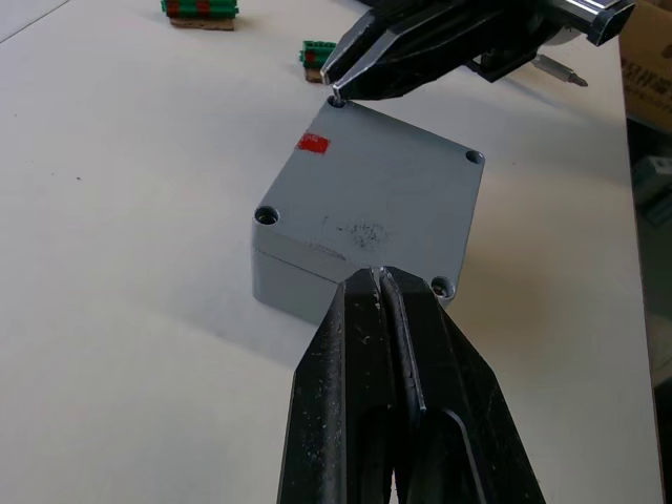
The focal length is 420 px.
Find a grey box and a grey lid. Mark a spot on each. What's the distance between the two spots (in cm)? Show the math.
Grey box: pixel (289, 285), depth ≈ 15.7 cm
Grey lid: pixel (378, 201), depth ≈ 14.7 cm
Gap across the image ≈ 4.5 cm
Depth gap = 15.7 − 14.7 = 1.0 cm
Total distance = √(gap across the image² + depth gap²) = √(4.5² + 1.0²) = 4.6 cm
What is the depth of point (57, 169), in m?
0.198
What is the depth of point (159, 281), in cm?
17.6
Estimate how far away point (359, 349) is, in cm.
6.5
